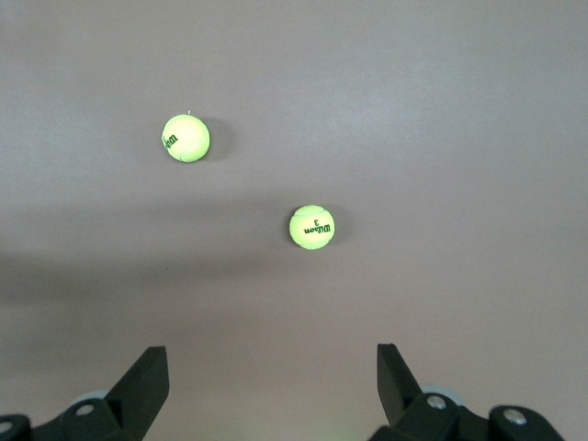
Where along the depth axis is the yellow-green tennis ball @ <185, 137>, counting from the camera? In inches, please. Roughly 19.6 in.
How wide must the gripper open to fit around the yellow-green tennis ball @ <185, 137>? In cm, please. Somewhere near 6.6 cm.
